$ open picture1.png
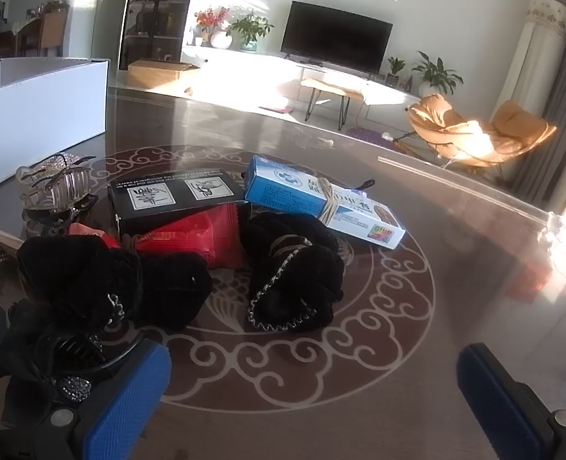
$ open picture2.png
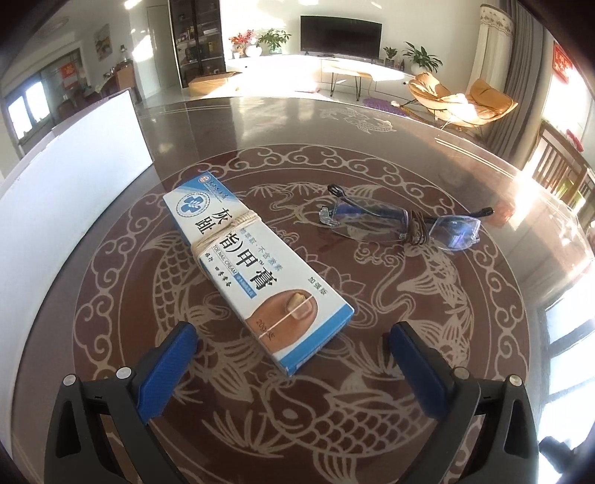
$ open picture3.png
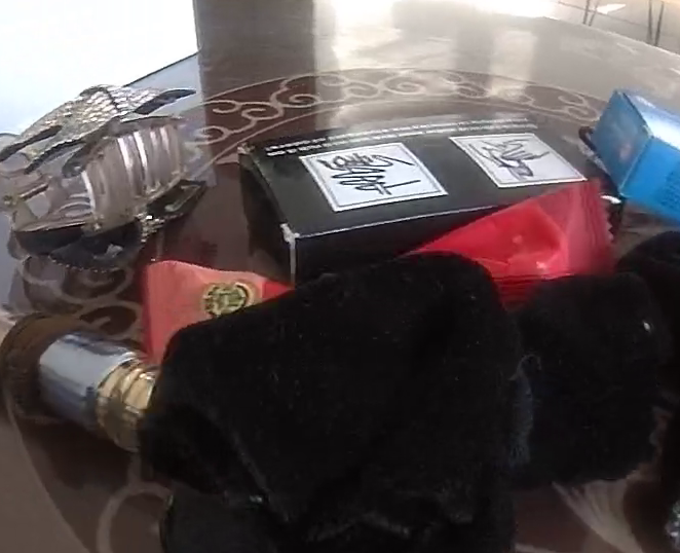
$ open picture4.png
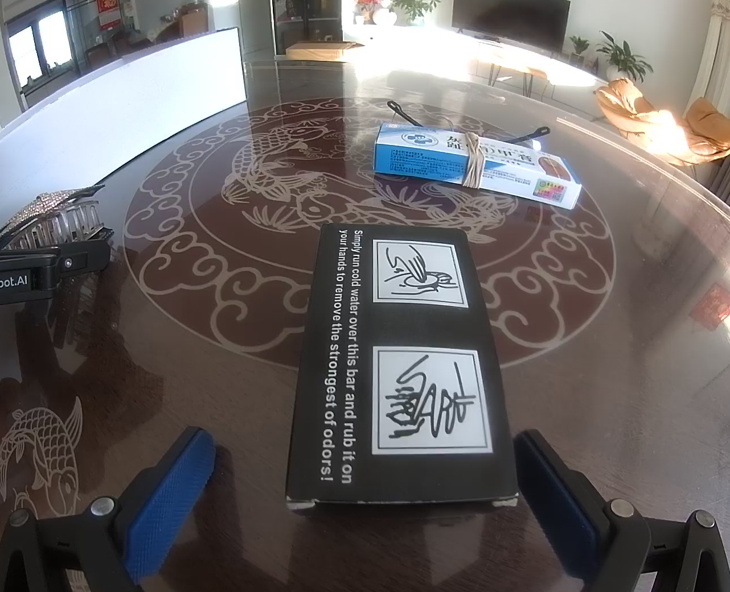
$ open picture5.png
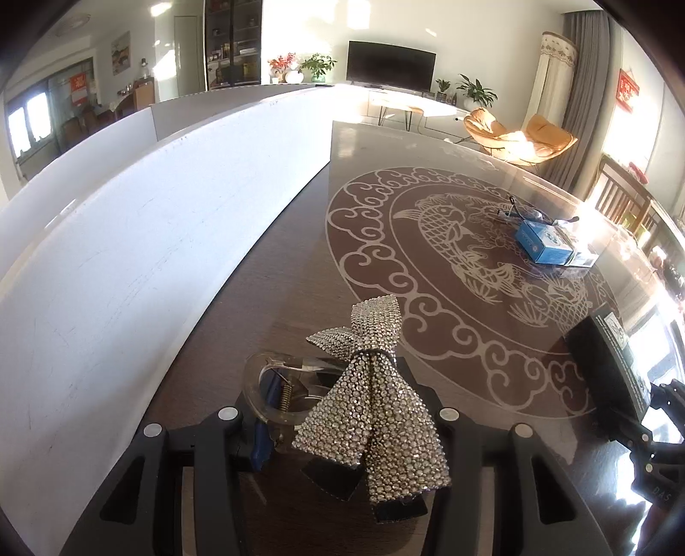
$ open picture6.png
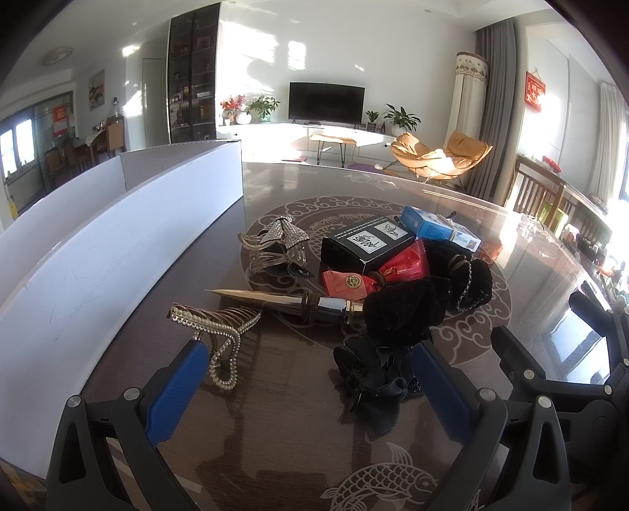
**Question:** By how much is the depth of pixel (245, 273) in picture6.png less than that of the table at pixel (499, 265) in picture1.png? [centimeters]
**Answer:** 6.6 cm

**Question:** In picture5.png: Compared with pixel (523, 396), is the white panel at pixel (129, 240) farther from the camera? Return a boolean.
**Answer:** False

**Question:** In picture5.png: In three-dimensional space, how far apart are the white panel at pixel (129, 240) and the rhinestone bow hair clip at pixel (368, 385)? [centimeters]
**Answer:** 10.0 cm

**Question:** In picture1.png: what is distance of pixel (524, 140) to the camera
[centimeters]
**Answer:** 164.4 cm

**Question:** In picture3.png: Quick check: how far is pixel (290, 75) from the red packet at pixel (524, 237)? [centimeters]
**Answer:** 21.4 cm

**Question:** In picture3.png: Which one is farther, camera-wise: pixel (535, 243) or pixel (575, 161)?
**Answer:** Pixel (575, 161)

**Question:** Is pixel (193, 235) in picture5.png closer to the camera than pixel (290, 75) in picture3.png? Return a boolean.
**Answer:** True

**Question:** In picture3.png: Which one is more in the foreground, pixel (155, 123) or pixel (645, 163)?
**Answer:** Pixel (645, 163)

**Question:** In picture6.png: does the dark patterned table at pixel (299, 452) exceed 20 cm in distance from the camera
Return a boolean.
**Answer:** False

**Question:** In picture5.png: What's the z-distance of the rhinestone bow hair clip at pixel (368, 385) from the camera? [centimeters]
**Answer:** 7.5 cm

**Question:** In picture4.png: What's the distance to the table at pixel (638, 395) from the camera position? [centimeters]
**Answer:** 11.5 cm

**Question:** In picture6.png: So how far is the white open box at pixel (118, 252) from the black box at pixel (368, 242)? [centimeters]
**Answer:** 22.8 cm

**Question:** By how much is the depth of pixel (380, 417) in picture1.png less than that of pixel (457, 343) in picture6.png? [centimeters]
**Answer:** 2.8 cm

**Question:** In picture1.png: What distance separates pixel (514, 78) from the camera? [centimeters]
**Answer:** 203.2 cm

